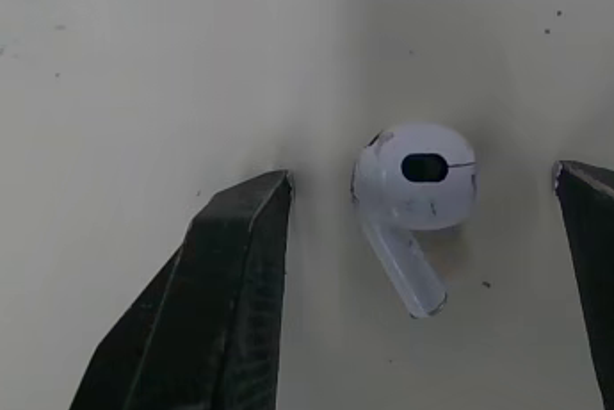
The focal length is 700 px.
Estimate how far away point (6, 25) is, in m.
0.101
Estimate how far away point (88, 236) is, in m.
0.108
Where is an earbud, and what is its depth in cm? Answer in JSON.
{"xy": [412, 179], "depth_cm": 10.0}
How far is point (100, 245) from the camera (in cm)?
10.8
